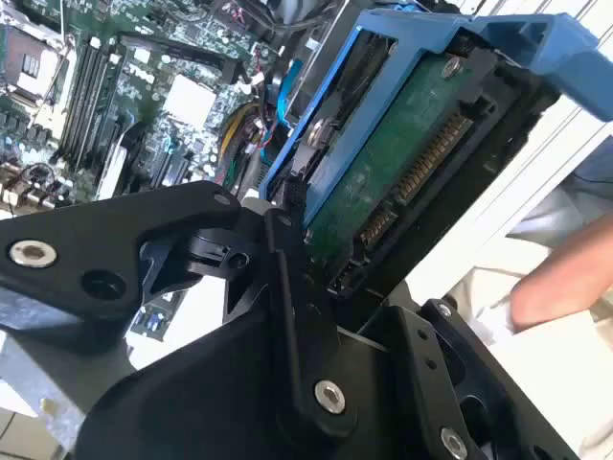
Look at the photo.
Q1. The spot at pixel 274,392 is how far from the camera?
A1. 6.7 cm

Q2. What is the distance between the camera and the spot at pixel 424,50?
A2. 10.6 cm

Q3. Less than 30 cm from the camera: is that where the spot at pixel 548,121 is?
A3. no

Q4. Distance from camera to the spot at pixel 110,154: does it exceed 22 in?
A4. no

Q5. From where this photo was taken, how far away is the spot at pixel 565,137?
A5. 45.6 cm

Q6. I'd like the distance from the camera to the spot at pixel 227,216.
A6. 10.6 cm

